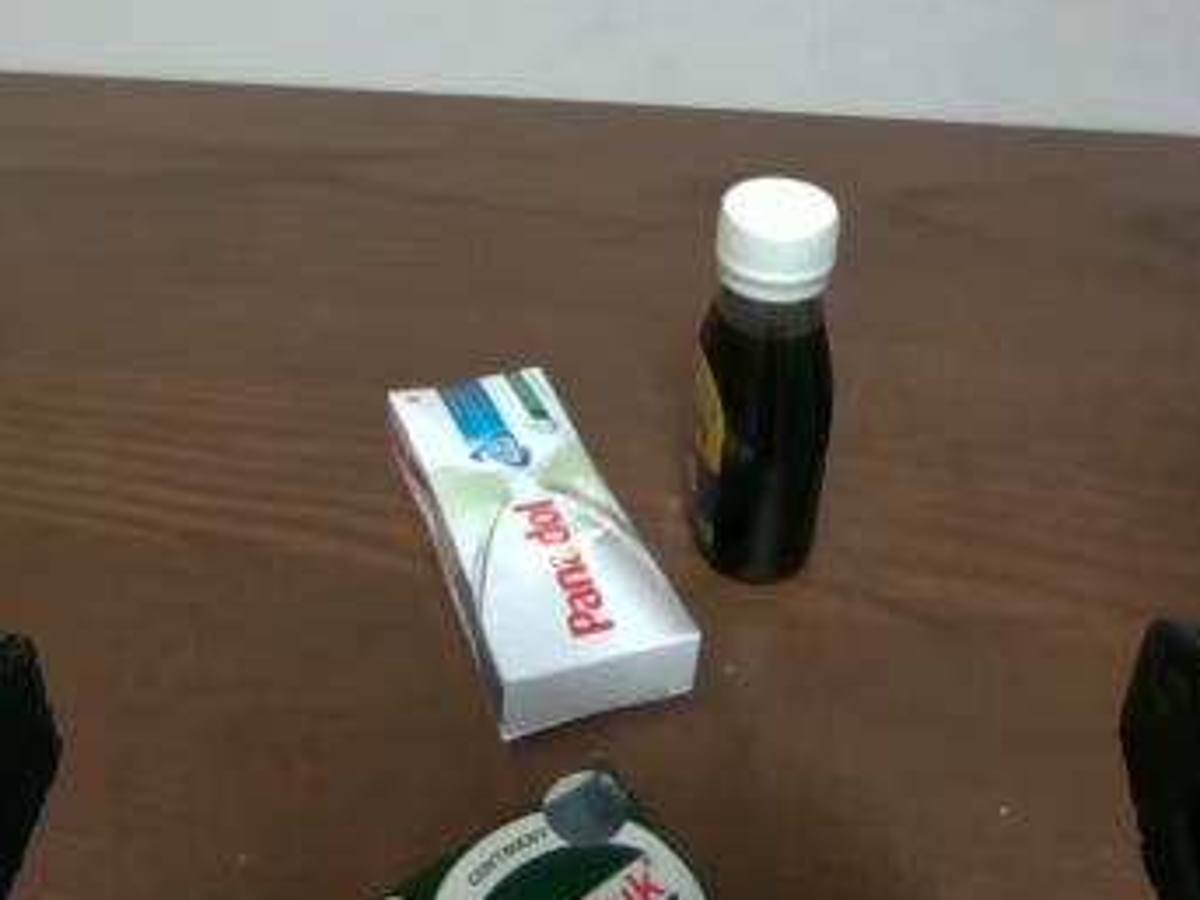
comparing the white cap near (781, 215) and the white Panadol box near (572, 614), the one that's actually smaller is the white cap.
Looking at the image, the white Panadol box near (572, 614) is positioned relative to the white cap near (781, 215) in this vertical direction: down.
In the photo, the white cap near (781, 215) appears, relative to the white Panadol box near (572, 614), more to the right.
